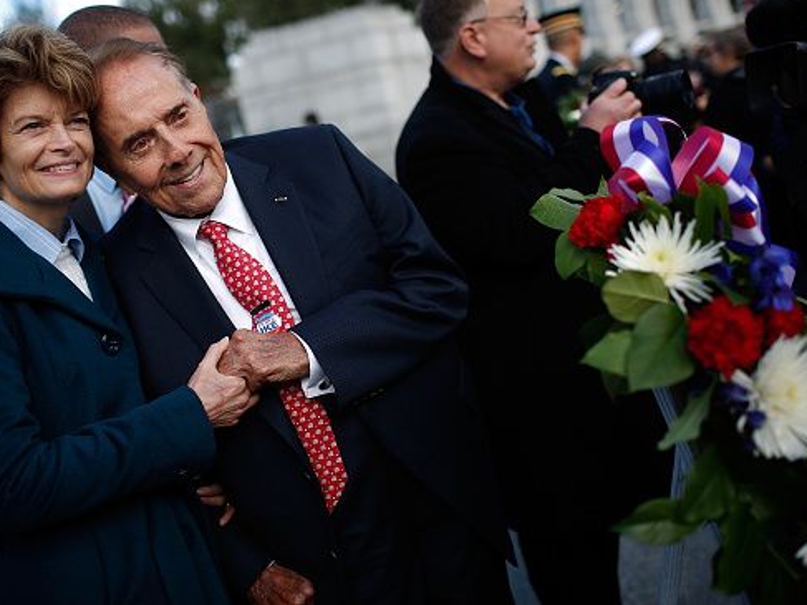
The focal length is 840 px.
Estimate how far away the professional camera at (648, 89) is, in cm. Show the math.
Endpoints: (587, 95), (693, 94)
Real span ≈ 33.0 cm
Span in the image = √((693 - 587)² + (95 - 94)²) = 106 px
Depth = focal length × real span / span in the image = 840 × 33.0 / 106 = 261.5 cm
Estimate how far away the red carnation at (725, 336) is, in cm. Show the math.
Endpoints: (724, 296), (724, 377)
Real span ≈ 12.4 cm
Span in the image = 377 - 296 = 81 px
Depth = focal length × real span / span in the image = 840 × 12.4 / 81 = 128.6 cm
